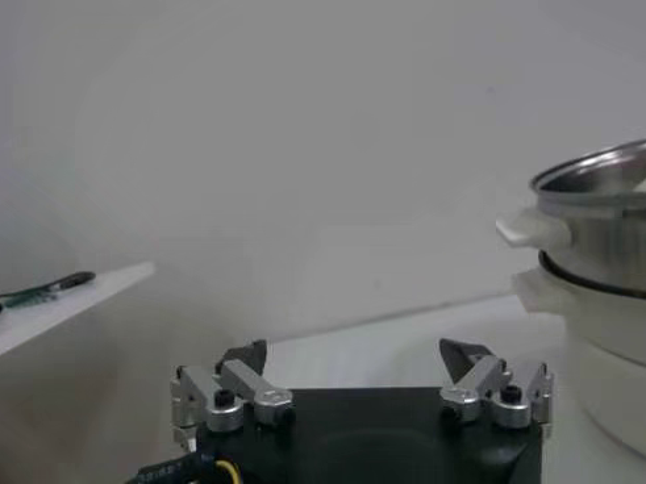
Camera distance of point column 371, row 212? (Unit: cm) No need to be exact. Don't use digits.
Answer: seventy-two centimetres
Where along the depth axis is point column 396, row 361, counting from the camera? (Unit: cm) No need to be exact. Don't use digits.
Answer: sixty centimetres
what is distance of point column 515, row 36 to the camera
(Unit: cm) No need to be exact. Don't use digits.
Answer: sixty-three centimetres
how far apart point column 396, row 361 and point column 515, row 36
(Unit: cm) No need to be exact. Don't use digits.
Answer: fifty centimetres
